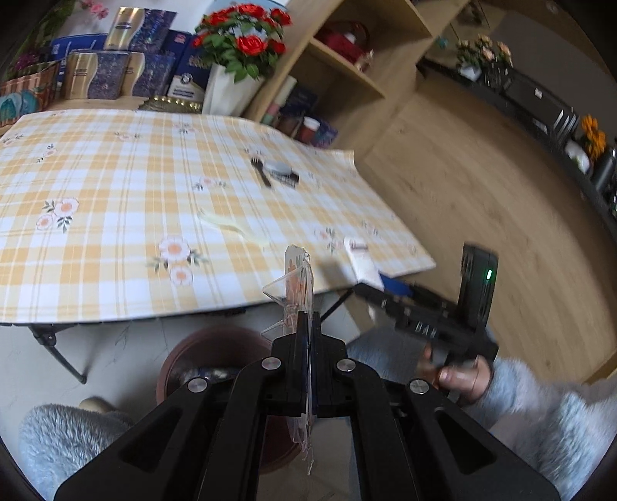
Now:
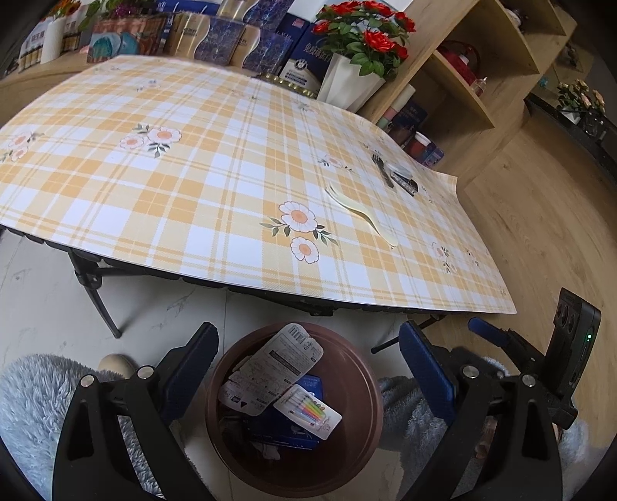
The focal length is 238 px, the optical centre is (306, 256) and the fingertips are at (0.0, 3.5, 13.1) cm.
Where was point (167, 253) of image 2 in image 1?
[89, 307]
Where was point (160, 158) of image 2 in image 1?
[68, 232]
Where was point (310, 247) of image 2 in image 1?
[185, 272]
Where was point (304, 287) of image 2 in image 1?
[183, 306]
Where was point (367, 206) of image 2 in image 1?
[238, 217]
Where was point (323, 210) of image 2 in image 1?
[195, 236]
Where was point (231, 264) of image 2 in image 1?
[129, 303]
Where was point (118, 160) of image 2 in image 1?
[39, 242]
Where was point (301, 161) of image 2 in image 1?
[176, 193]
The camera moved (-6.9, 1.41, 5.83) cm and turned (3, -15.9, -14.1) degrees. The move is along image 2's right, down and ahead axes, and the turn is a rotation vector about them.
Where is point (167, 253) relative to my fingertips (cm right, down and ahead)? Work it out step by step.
Same point in image 1: (89, 307)
Lens distortion: too large to triangulate
Estimated depth: about 13.6 cm
Right of the camera: about -9.1 cm
Down from the camera: about -0.2 cm
Offset = (right, down, depth) - fingertips = (-9.1, -0.2, 13.6) - (0.0, 3.5, 13.1) = (-9.1, -3.7, 0.5) cm
If I closed now, would that point be between the fingertips? no
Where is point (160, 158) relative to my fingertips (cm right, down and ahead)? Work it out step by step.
Same point in image 1: (68, 232)
Lens distortion: too large to triangulate
Estimated depth: about 17.5 cm
Right of the camera: about -13.4 cm
Down from the camera: about -9.0 cm
Offset = (right, down, depth) - fingertips = (-13.4, -9.0, 17.5) - (0.0, 3.5, 13.1) = (-13.4, -12.5, 4.4) cm
If I closed now, would that point be between the fingertips? no
